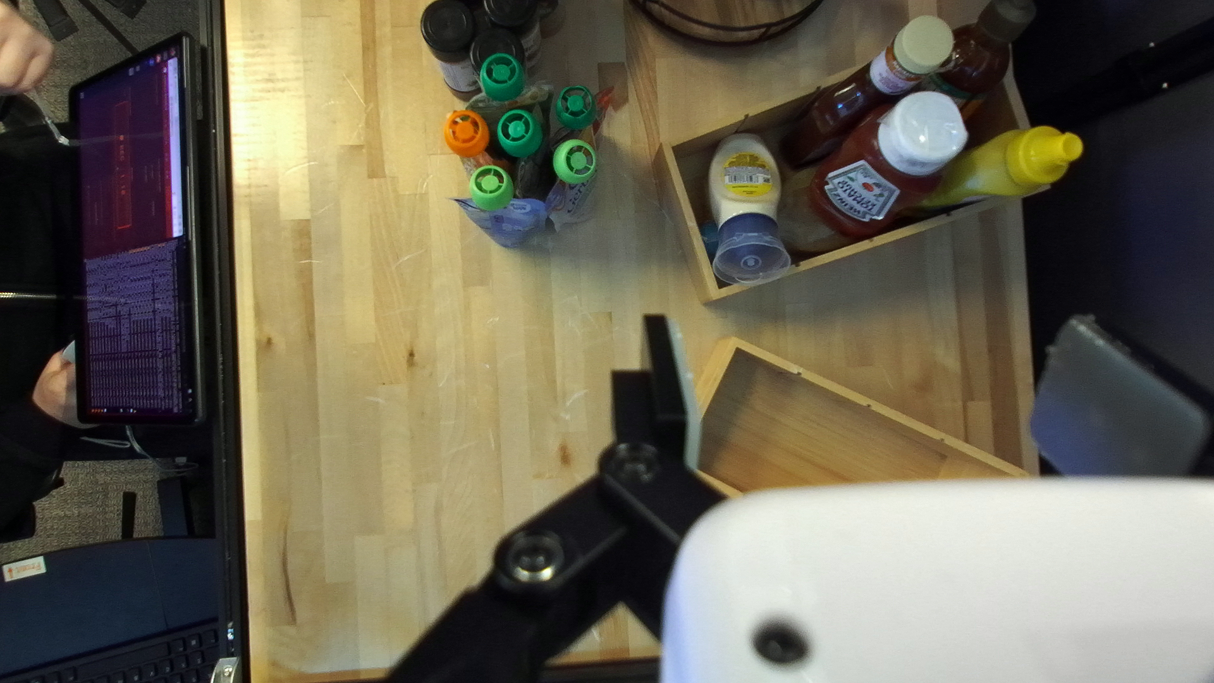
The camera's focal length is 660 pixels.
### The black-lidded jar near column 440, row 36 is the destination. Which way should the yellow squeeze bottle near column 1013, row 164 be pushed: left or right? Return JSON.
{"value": "left"}

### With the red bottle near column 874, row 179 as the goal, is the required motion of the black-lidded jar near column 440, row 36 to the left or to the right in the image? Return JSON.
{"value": "right"}

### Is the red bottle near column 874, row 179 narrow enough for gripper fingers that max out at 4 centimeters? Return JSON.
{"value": false}

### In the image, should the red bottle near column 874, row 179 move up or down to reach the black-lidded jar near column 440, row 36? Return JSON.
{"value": "up"}

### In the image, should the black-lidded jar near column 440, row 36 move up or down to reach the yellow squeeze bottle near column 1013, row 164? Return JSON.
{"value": "down"}

